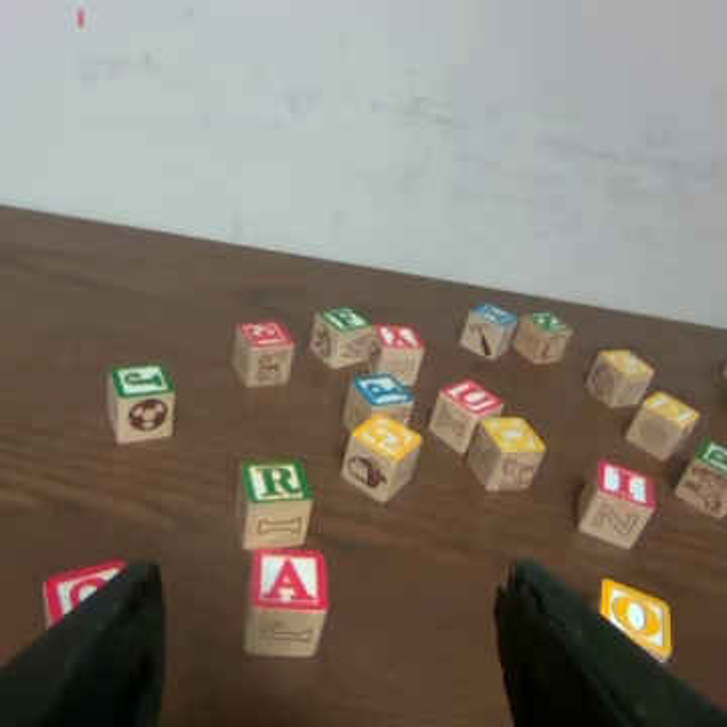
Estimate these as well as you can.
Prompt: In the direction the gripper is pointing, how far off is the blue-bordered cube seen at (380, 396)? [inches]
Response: Around 10.5 in

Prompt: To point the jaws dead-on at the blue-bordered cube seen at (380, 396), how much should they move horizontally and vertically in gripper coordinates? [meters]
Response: Right 0.031 m, then down 0.114 m

